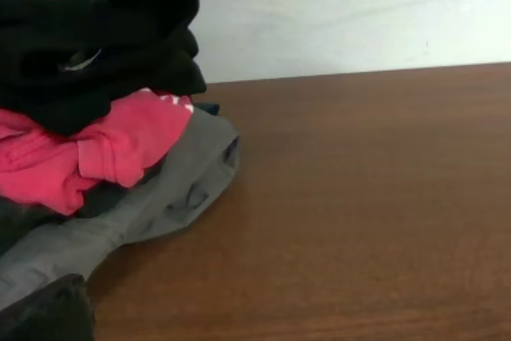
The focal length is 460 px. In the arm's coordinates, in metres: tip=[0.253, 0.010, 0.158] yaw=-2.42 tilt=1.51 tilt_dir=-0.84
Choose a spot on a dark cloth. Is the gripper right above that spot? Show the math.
Dark cloth: at (41, 57)
Spot straight below the gripper: below the image
Gap right in the image ≈ -0.187 m
Gap up in the image ≈ 0.225 m
Image right, in the arm's axes = (cos(yaw), sin(yaw)) = (cos(-2.42), sin(-2.42)) = (-0.751, -0.661)
Image up, in the arm's axes = (-sin(yaw), cos(yaw)) = (0.661, -0.751)
Move = gap right × image right + gap up × image up = -0.187 × (-0.751, -0.661) + 0.225 × (0.661, -0.751) = (0.289, -0.045) m
Target = tip + move = (0.253, 0.010) + (0.289, -0.045) = (0.542, -0.035) m
Length of the move = √(0.289² + (-0.045)²) = 0.292 m
Lined up (within 0.02 m)? 0.292 ≥ 0.02, so no
